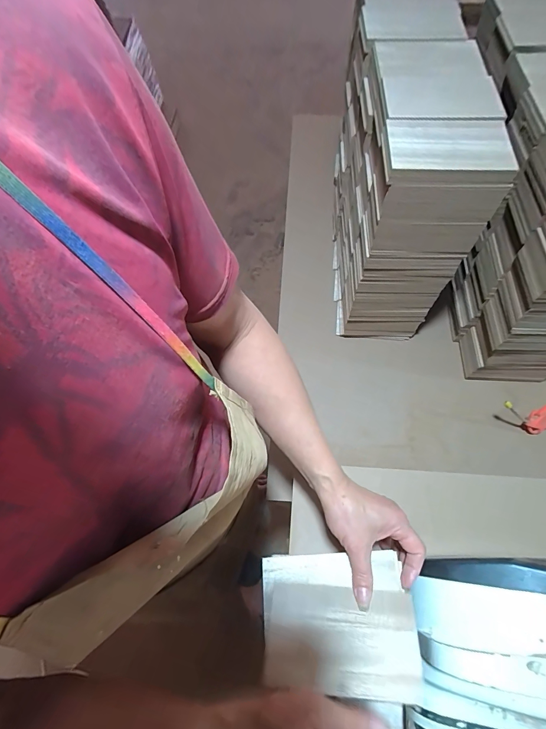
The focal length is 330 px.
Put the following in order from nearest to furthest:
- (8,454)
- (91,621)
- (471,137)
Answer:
(8,454) → (91,621) → (471,137)

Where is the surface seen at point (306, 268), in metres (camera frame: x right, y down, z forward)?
(0.153, -0.381, 1.481)

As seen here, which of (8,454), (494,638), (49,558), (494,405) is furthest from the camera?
(494,405)

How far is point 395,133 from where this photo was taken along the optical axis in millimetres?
487

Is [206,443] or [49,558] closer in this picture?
[49,558]

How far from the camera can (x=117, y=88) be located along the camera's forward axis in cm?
18.9

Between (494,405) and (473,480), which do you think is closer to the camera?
(473,480)

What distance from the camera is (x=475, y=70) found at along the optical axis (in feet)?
1.85

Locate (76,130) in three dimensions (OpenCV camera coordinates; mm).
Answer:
(-90, -104, 175)

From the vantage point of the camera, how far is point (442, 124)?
0.48m

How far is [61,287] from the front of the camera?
0.17m

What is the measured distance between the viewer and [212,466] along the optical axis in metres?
0.32

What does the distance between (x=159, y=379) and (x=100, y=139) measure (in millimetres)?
126

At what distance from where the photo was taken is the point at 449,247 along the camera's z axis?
21.70 inches

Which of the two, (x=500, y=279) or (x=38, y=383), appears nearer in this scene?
(x=38, y=383)

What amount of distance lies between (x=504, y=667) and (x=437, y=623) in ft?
0.25

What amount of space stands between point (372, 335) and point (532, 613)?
58.3 cm

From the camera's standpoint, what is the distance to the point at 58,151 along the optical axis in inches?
6.76

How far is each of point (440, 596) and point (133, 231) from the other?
0.46 m

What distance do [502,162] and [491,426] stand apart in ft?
1.58

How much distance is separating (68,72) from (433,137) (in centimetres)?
46.7

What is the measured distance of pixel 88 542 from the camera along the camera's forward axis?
0.20m

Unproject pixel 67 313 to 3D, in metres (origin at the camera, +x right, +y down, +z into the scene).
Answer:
(-0.096, -0.021, 0.167)
